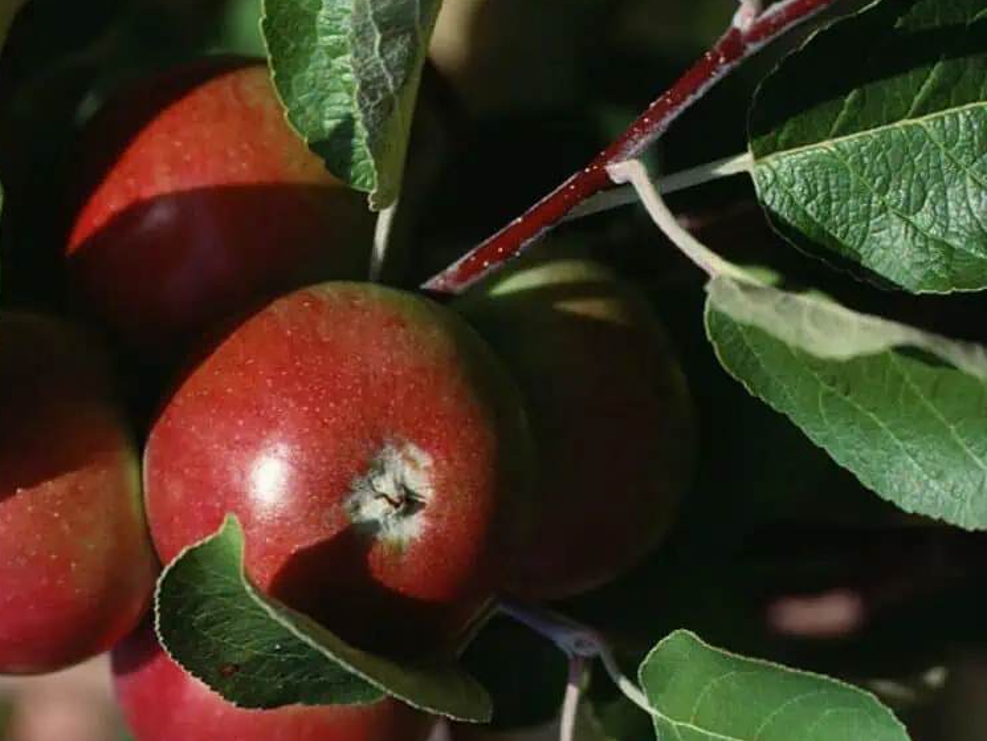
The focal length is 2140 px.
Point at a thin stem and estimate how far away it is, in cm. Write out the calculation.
Pixel: (663, 186)
Endpoints: (565, 216), (753, 161)
Span in pixels = √((753 - 565)² + (216 - 161)²) = 196 px
Real span ≈ 3.8 cm
Depth = focal length · real span / span in pixels = 2140 · 3.8 / 196 = 41.5 cm
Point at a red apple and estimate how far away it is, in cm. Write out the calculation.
Pixel: (351, 464)
Endpoints: (188, 374), (514, 548)
Span in pixels = √((514 - 188)² + (548 - 374)²) = 370 px
Real span ≈ 6.8 cm
Depth = focal length · real span / span in pixels = 2140 · 6.8 / 370 = 39.3 cm
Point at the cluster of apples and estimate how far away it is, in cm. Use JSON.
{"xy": [284, 432], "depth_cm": 38.8}
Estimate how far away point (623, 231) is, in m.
0.507
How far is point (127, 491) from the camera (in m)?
0.422
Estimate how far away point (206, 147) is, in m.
0.430
